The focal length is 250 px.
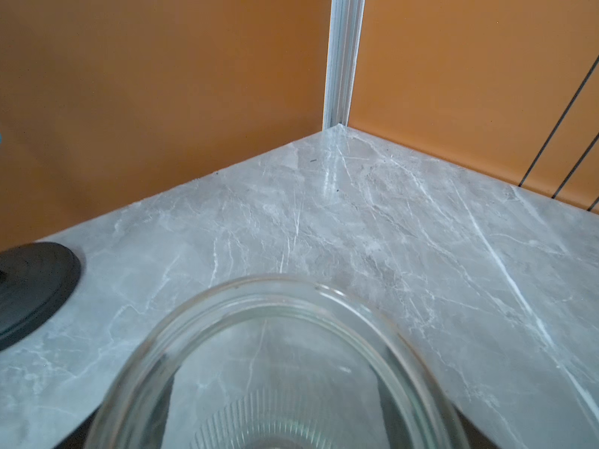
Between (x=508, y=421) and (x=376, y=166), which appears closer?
(x=508, y=421)

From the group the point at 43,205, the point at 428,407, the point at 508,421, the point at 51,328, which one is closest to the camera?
the point at 428,407

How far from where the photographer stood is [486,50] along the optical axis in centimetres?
36.7

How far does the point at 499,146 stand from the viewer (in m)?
0.403

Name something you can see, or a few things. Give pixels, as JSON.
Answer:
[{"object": "wide clear jar", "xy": [273, 311]}]

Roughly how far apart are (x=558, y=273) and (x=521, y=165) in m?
0.200

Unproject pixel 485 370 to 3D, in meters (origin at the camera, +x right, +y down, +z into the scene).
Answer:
(0.127, 0.094, 0.189)

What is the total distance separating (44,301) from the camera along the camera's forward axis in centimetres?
19.6

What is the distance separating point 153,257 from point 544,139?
0.509 meters

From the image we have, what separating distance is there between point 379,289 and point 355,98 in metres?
0.434

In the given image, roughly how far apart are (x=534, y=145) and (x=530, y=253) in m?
0.185

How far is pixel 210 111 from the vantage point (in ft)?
1.249

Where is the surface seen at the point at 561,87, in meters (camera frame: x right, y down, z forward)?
(0.315, -0.155, 0.335)

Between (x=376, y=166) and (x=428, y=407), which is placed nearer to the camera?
(x=428, y=407)

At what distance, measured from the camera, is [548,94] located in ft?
1.133

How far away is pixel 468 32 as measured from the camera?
372 mm

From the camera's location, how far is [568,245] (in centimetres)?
28.4

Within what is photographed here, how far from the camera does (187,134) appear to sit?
372 mm
